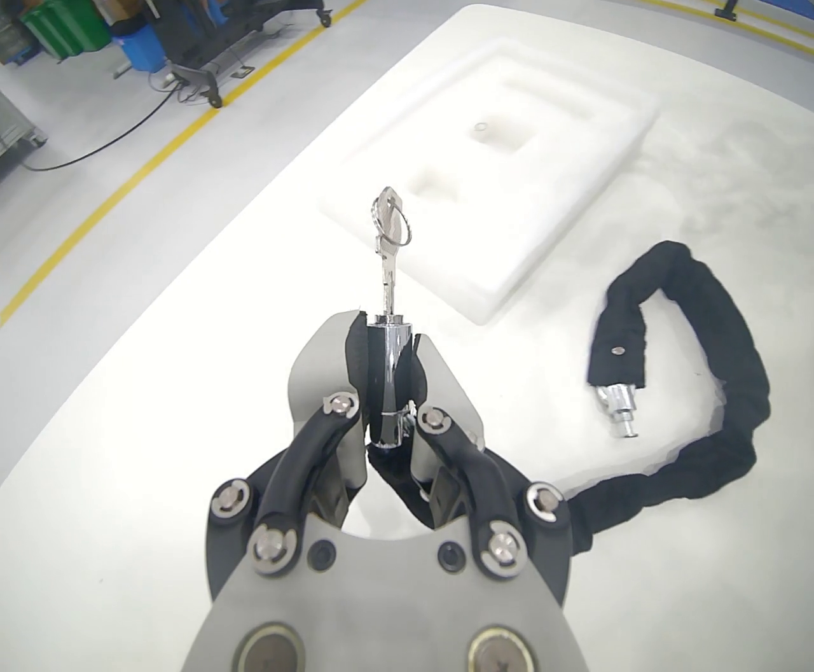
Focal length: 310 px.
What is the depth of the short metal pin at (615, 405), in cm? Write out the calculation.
Real size: about 3.1 cm
Edges: (614, 385), (617, 431)
Apparent size = sqrt((617 - 614)^2 + (431 - 385)^2) = 46 px
Depth = focal length * real size / apparent size = 310 * 3.1 / 46 = 20.9 cm
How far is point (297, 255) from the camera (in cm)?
28.0
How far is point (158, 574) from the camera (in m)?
0.19
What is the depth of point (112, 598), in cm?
18.3
